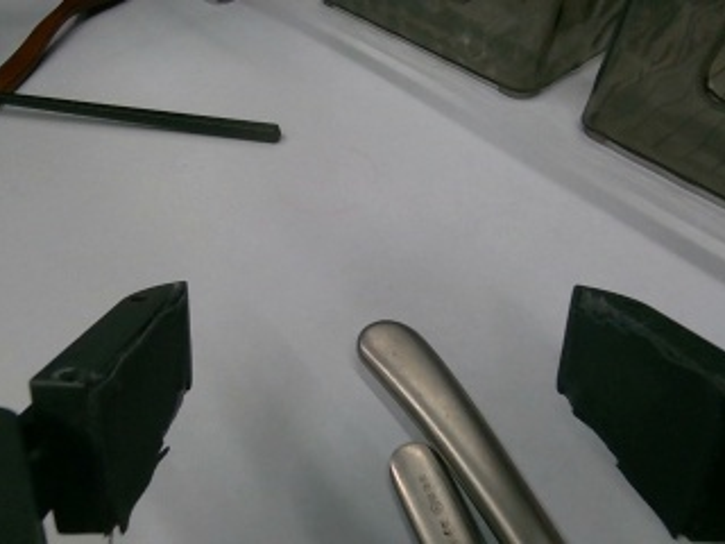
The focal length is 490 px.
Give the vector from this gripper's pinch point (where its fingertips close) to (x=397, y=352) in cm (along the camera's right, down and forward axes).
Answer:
(0.9, 1.6, 2.5)

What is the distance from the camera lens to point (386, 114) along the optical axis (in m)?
0.214

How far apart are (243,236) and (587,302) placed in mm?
118

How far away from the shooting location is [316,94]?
0.226 metres

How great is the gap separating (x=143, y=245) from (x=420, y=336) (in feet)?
0.336

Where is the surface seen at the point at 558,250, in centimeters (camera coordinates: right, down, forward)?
(6.3, -0.7, 16.4)

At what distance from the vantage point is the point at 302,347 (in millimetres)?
144

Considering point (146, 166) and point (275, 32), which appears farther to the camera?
point (275, 32)

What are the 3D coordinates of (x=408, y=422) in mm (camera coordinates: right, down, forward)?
(12, 39, 129)

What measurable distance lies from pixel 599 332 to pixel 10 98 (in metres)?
0.267

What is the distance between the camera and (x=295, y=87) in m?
0.230

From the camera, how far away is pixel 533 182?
0.605ft

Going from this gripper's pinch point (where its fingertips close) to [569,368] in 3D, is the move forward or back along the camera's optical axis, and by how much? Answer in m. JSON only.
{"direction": "back", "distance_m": 0.019}

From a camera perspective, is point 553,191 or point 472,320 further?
point 553,191

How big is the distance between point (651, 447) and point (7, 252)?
0.655 feet

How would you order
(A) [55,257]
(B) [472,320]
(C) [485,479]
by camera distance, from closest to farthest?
(C) [485,479] → (B) [472,320] → (A) [55,257]

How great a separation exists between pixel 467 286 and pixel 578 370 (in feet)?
0.219

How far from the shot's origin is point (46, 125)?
0.220 m

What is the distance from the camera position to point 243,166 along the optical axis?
0.195 meters

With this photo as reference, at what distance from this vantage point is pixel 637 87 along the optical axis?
177mm

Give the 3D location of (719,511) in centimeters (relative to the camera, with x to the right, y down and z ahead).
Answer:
(4.5, 3.0, 6.6)

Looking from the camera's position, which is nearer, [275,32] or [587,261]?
[587,261]

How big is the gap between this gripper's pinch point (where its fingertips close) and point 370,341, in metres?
0.031

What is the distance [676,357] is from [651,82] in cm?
13.8

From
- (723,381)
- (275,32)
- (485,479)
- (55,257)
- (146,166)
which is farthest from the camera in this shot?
(275,32)

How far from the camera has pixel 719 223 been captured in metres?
0.171

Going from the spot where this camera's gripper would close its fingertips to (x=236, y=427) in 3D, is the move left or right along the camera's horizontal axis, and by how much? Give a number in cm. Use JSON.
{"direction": "left", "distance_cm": 3.4}
